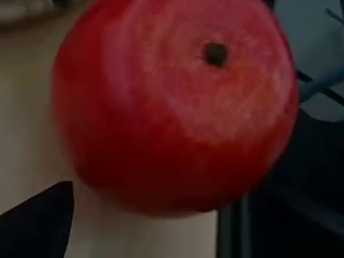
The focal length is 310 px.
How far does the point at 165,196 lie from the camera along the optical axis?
0.087m

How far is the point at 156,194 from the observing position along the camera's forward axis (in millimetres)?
87

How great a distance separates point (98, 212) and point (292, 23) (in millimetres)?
2365

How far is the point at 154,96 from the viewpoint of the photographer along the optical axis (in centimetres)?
8.0

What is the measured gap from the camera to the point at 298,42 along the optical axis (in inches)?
85.07

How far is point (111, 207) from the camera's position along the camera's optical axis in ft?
0.458

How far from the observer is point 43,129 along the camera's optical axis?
13.5cm

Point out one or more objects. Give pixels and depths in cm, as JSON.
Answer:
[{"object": "apple", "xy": [175, 89], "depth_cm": 8.2}]

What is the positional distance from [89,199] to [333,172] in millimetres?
461

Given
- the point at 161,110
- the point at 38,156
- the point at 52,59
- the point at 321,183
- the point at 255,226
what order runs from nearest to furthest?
the point at 161,110
the point at 255,226
the point at 38,156
the point at 52,59
the point at 321,183

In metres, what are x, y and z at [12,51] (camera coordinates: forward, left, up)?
(0.139, 0.074, 0.036)

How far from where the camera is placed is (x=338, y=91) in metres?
2.167

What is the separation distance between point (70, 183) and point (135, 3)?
59 millimetres

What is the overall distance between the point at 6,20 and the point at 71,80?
0.250ft

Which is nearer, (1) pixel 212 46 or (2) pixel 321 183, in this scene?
(1) pixel 212 46

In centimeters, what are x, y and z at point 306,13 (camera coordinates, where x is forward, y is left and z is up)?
(240.3, -96.5, 83.0)

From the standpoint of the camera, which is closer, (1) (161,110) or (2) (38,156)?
(1) (161,110)

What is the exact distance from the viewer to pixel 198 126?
0.081m
